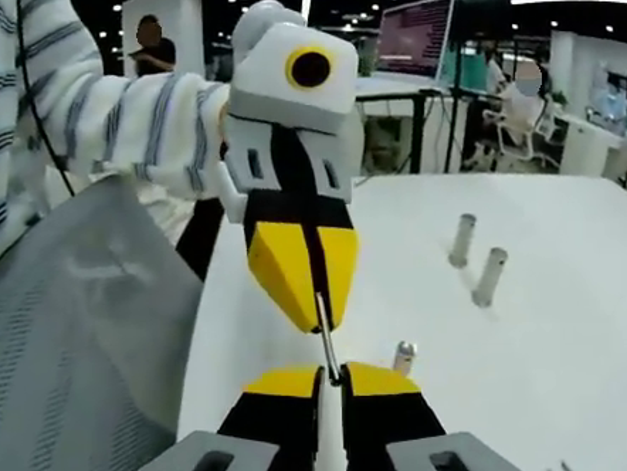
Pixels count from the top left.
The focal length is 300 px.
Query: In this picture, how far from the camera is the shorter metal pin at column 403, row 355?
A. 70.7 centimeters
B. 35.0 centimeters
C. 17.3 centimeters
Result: C.
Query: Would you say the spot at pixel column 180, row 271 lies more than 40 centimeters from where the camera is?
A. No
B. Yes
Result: A.
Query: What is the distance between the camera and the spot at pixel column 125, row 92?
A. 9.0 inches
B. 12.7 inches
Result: A.
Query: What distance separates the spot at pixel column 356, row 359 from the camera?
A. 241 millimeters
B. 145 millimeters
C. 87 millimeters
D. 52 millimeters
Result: A.
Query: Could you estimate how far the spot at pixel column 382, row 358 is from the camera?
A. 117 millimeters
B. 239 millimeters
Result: B.
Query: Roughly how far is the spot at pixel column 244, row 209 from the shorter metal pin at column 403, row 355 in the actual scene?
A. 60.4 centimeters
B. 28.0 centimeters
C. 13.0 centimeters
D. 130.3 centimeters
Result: C.
